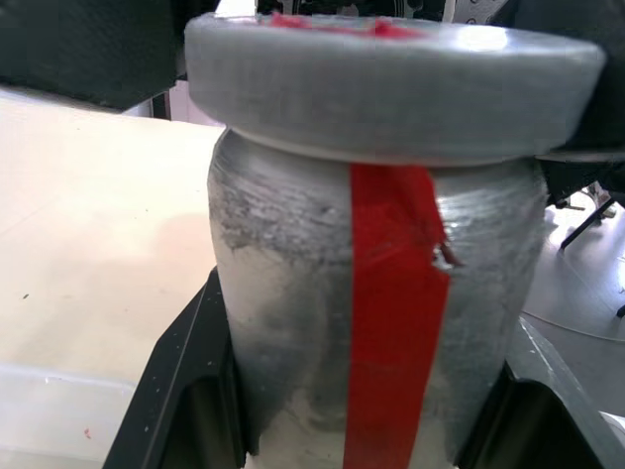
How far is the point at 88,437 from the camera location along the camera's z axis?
19.5 centimetres

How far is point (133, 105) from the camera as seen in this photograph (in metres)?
0.063

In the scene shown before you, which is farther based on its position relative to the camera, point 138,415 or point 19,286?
point 19,286

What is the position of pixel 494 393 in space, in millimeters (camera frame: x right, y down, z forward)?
(29, 25, 61)

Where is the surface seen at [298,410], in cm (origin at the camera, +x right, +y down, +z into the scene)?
(-0.2, 2.7, 5.9)

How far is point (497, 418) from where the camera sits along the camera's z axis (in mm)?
61

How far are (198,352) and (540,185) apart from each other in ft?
0.195

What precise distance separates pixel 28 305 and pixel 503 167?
1.066 feet

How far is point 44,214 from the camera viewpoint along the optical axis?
385mm

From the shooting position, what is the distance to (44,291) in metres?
0.291

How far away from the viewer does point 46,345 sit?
248mm

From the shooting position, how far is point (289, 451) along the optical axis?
6.3 centimetres

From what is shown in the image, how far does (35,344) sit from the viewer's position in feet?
0.814

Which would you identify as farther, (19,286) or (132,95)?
(19,286)
